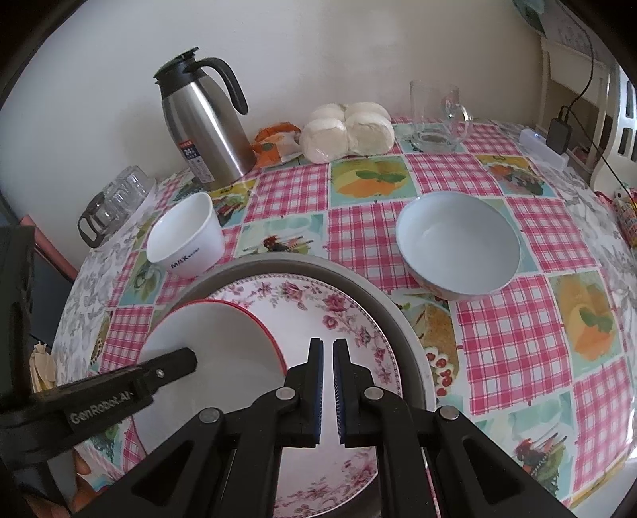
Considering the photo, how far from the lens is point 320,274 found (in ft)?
0.593

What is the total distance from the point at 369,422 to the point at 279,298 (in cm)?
13.9

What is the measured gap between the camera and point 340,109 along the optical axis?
345 mm

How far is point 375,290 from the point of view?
0.164 metres

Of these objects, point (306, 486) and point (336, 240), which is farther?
point (336, 240)

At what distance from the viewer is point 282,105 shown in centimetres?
45.0

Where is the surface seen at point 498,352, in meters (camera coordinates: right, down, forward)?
(0.154, 0.062, 0.167)

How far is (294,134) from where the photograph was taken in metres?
0.411

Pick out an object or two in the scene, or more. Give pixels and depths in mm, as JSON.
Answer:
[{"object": "round bowl", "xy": [458, 243], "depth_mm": 206}, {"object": "floral plate", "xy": [318, 314], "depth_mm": 184}]

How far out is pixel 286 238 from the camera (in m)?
0.292

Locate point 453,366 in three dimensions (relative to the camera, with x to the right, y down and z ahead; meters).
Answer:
(0.109, 0.071, 0.174)

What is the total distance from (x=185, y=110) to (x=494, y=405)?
548mm

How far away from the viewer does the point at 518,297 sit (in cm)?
18.5

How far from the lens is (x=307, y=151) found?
344mm

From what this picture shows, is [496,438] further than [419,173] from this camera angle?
No

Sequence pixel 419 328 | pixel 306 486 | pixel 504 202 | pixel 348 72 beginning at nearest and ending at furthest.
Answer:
pixel 306 486 < pixel 419 328 < pixel 504 202 < pixel 348 72

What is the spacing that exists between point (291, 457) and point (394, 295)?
164 millimetres

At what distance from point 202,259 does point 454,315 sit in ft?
0.937
